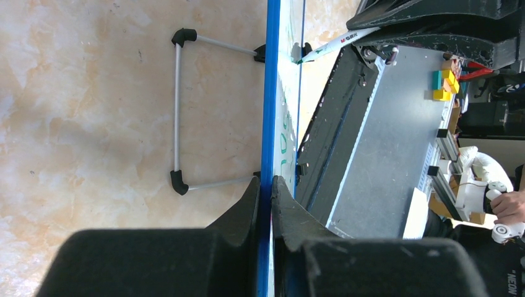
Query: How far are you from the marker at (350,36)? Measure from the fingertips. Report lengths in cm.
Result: 16.8
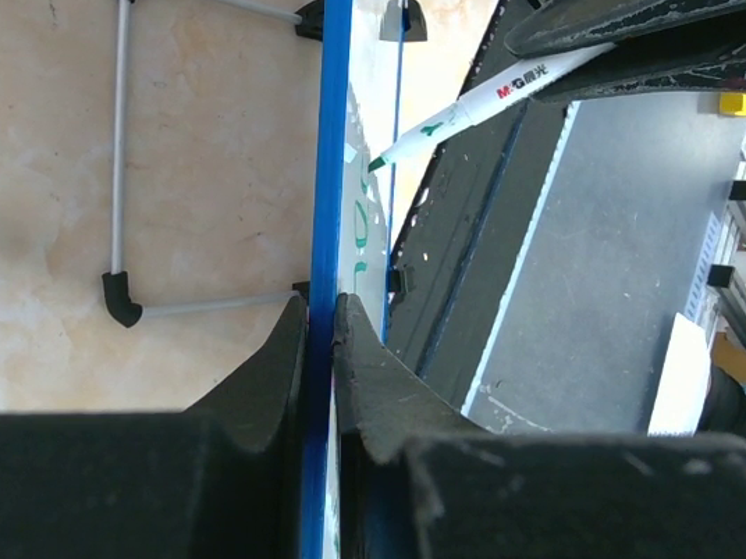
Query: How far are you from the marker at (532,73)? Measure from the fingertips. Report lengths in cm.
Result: 9.1
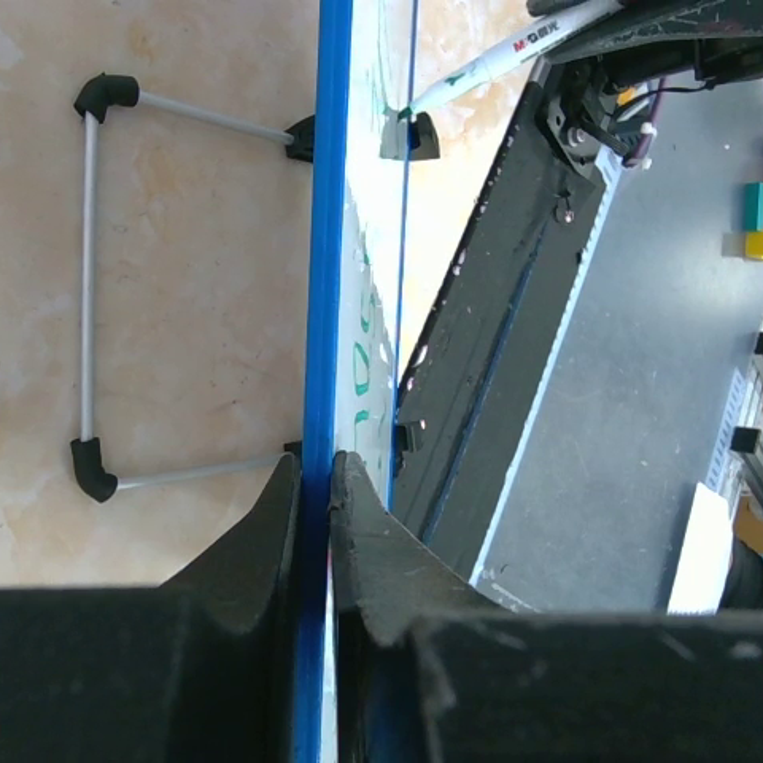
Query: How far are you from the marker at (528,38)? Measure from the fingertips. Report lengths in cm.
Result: 17.0
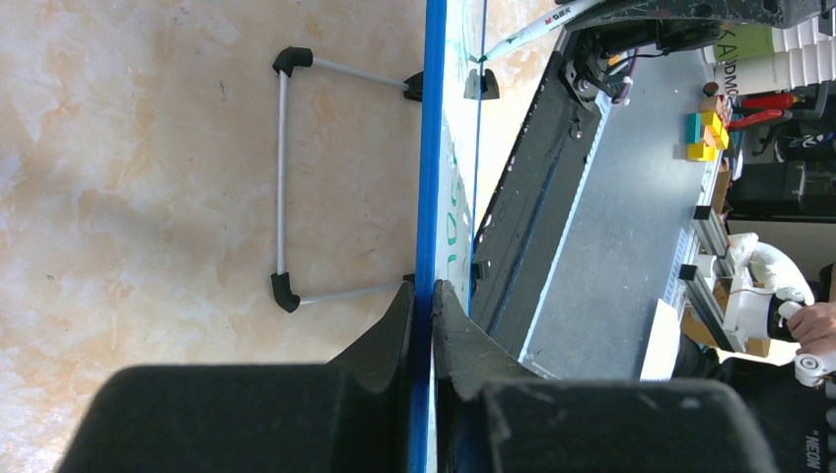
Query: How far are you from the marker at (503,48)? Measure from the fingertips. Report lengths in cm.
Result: 19.7
